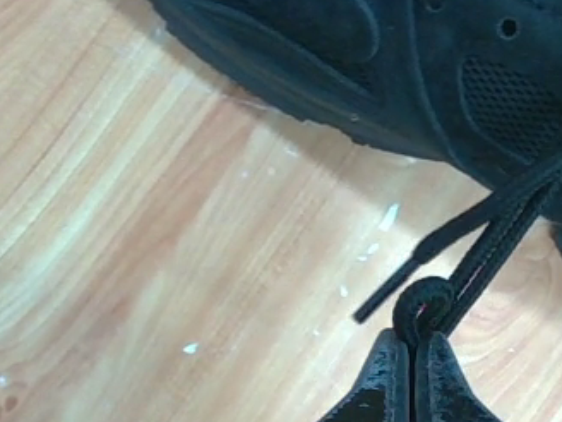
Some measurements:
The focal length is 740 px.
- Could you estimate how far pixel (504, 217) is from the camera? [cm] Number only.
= 13.8
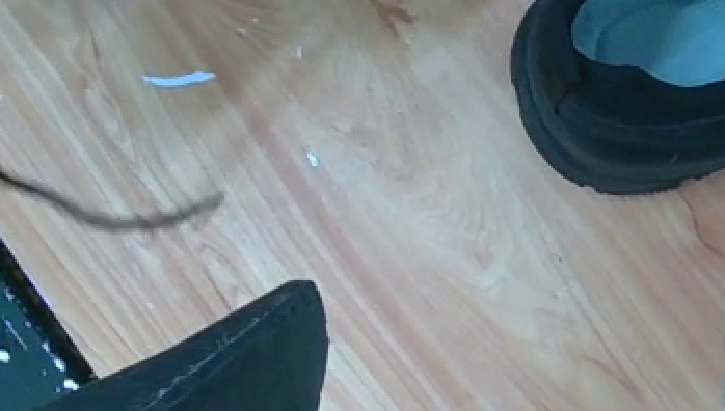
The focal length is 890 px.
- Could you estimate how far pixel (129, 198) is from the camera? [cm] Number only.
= 42.6
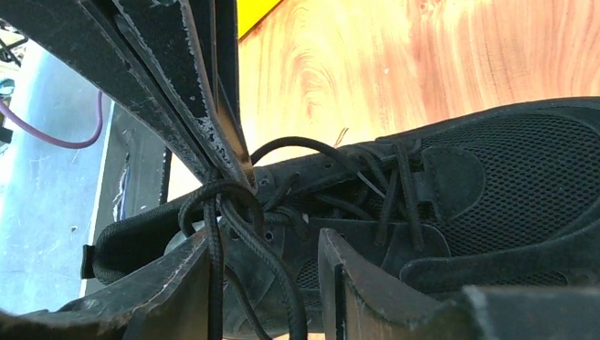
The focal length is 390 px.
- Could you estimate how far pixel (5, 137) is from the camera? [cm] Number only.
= 74.9
